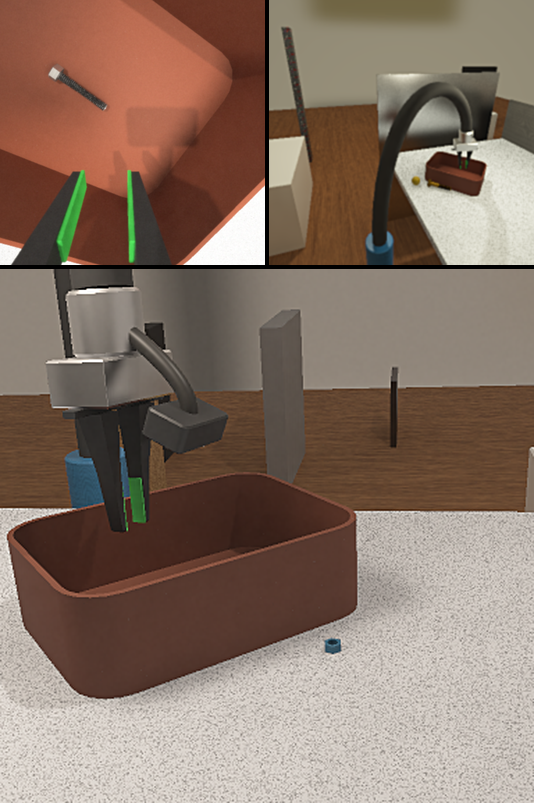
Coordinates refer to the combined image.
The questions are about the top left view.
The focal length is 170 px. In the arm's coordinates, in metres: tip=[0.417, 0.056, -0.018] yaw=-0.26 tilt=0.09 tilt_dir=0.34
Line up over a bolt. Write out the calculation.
Bolt: at (59, 75)
Spot straight below the gripper: (108, 127)
Offset right in the picture ~ -0.039 m
Offset up in the picture ~ 0.053 m
Picture right, in the arm's axes = (cos(yaw), sin(yaw)) = (cos(-0.26), sin(-0.26)) = (0.966, -0.257)
Picture up, in the arm's axes = (-sin(yaw), cos(yaw)) = (0.257, 0.966)
Move = offset right * picture right + offset up * picture up = -0.039 * (0.966, -0.257) + 0.053 * (0.257, 0.966) = (-0.024, 0.061) m
New position = tip + move = (0.417, 0.056) + (-0.024, 0.061) = (0.393, 0.117) m
Length of the move = sqrt((-0.024)**2 + 0.061**2) = 0.066 m
Lined up already (within 0.02 m)? 0.066 >= 0.02, so no
